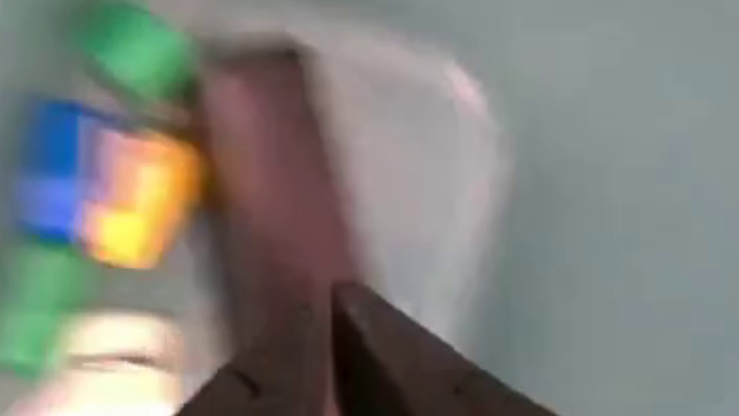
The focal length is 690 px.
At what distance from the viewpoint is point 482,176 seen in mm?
243

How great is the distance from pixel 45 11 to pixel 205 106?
0.055m

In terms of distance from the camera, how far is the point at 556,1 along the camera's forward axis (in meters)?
0.249

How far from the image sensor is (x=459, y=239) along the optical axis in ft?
0.793

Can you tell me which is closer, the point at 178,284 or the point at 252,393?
the point at 252,393

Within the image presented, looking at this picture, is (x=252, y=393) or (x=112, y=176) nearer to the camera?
(x=252, y=393)

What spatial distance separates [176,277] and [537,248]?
12.7cm

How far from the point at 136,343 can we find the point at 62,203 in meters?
0.049

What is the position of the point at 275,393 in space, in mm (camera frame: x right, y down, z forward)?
(-9, 18, 68)

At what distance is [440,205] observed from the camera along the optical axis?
238 millimetres

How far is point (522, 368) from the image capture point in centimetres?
25.5

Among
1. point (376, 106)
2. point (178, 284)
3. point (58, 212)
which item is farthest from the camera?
point (376, 106)

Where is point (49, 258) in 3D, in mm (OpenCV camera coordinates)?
(-93, 15, 188)

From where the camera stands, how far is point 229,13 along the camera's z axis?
0.670 feet

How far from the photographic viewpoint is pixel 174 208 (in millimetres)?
199

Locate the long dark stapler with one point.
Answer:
(273, 197)

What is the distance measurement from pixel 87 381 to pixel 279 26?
0.124m

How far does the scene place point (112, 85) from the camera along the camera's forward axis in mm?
192
